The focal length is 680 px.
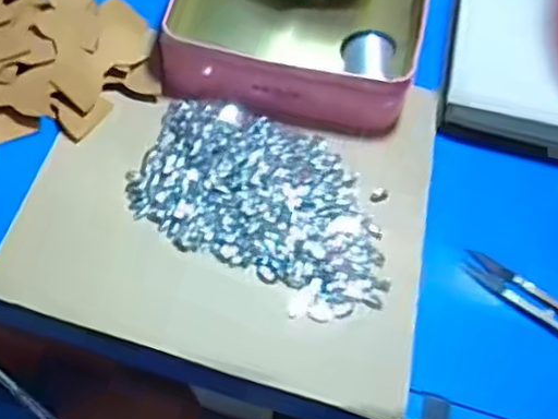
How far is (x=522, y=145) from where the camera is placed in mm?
607

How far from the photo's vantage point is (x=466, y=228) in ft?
2.353

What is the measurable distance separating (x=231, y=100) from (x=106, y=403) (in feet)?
1.149

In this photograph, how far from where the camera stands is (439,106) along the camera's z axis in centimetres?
59.0

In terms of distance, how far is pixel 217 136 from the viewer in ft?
1.766

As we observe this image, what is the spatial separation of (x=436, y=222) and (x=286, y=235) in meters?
0.275

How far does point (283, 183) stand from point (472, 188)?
0.251 metres

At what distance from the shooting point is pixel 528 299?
514 mm

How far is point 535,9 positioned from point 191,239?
358mm

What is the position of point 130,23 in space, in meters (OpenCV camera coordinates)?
(-0.132, -0.166, 0.588)

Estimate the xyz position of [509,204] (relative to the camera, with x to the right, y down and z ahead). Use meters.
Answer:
(0.202, -0.007, 0.686)

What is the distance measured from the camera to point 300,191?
522mm

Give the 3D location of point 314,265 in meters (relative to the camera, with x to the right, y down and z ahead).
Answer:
(0.021, 0.038, 0.498)

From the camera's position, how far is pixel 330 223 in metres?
0.516

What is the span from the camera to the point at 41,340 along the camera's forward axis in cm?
70.5

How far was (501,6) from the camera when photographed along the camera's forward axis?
2.049 feet
